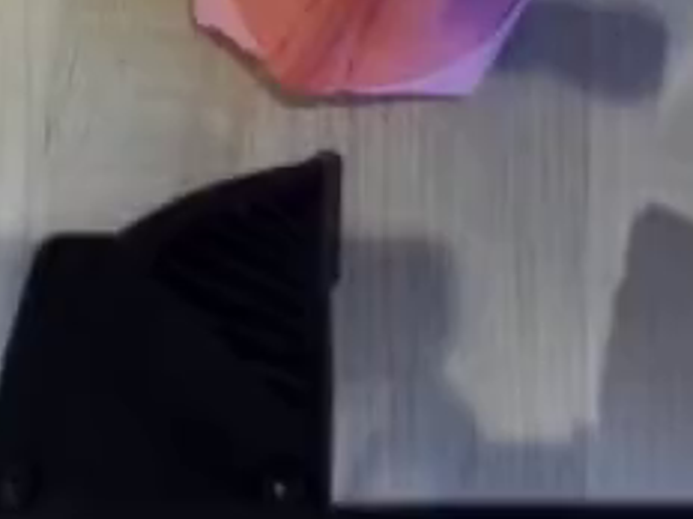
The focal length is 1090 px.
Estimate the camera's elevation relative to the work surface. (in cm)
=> 26.9 centimeters
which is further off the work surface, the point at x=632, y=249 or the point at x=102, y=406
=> The point at x=102, y=406
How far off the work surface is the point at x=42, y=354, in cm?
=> 15.6 centimeters
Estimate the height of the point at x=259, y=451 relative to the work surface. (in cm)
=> 17.0 centimeters
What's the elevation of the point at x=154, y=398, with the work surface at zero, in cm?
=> 16.3 centimeters
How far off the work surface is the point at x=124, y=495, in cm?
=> 17.3 centimeters
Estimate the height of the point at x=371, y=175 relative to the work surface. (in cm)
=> 0.0 centimeters
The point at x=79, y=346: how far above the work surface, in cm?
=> 15.6 centimeters
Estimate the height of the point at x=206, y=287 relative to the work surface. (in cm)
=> 15.0 centimeters
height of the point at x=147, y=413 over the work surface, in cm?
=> 16.5 centimeters
